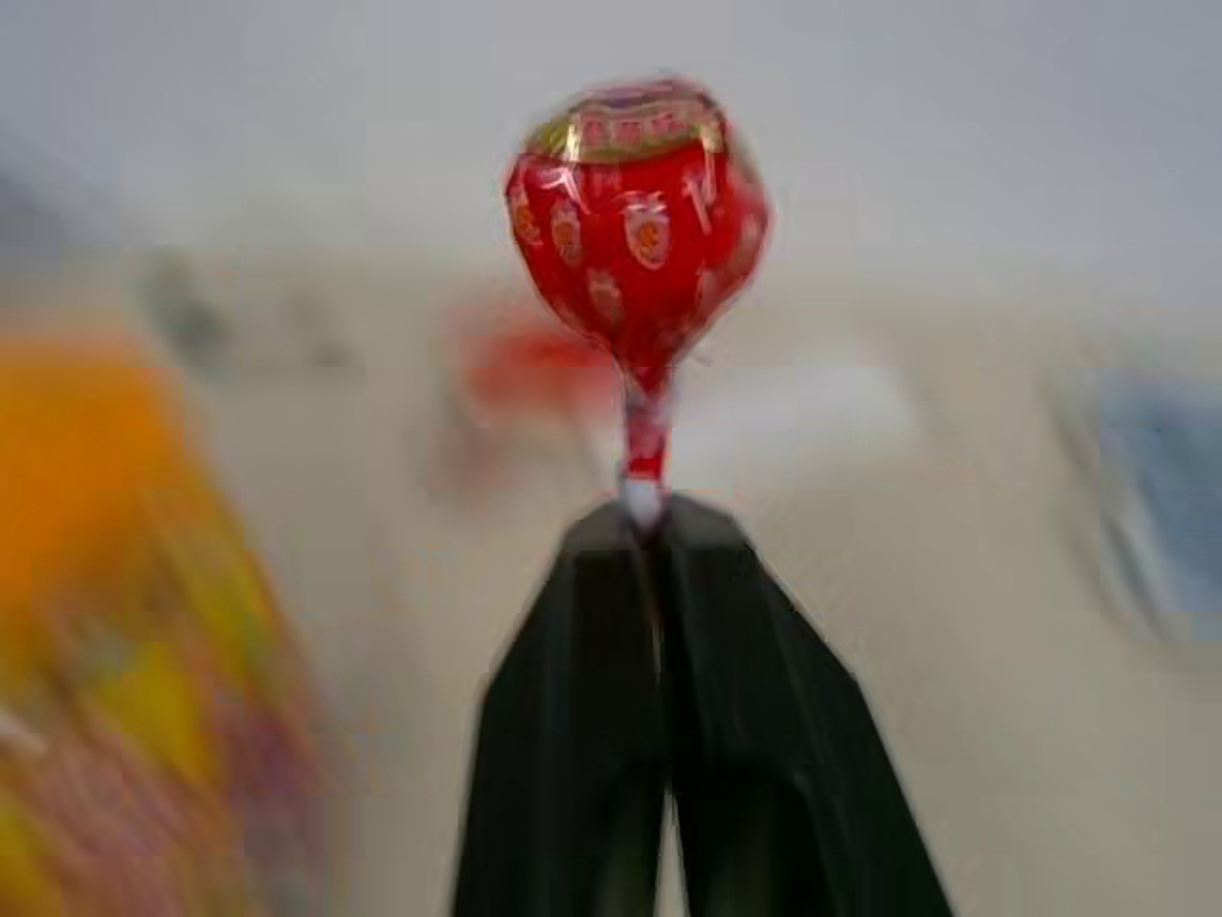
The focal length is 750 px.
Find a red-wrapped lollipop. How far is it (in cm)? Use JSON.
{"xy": [638, 209], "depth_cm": 8.4}
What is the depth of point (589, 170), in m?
0.087
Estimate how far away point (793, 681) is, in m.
0.065
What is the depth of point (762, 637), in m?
0.068
